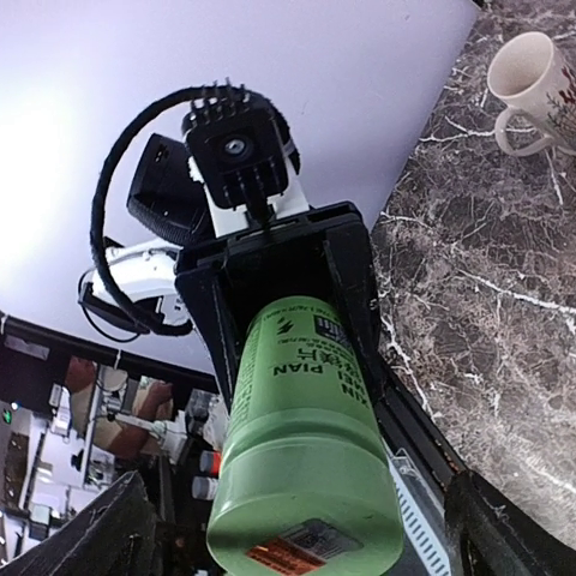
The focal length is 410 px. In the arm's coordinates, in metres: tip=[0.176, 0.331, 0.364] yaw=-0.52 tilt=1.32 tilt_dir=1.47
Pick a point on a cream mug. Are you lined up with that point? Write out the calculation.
Cream mug: pixel (556, 99)
Going straight down, the gripper lands at: (299, 497)
Gap right in the picture ≈ 0.101 m
Gap up in the picture ≈ 0.341 m
Picture right, in the arm's axes = (cos(yaw), sin(yaw)) = (cos(-0.52), sin(-0.52)) = (0.868, -0.497)
Picture up, in the arm's axes = (-sin(yaw), cos(yaw)) = (0.497, 0.868)
Move = gap right × picture right + gap up × picture up = 0.101 × (0.868, -0.497) + 0.341 × (0.497, 0.868) = (0.257, 0.246) m
New position = tip + move = (0.176, 0.331) + (0.257, 0.246) = (0.433, 0.577) m
Distance to move = √(0.257² + 0.246²) = 0.356 m
Lined up (within 0.02 m)? 0.356 ≥ 0.02, so no
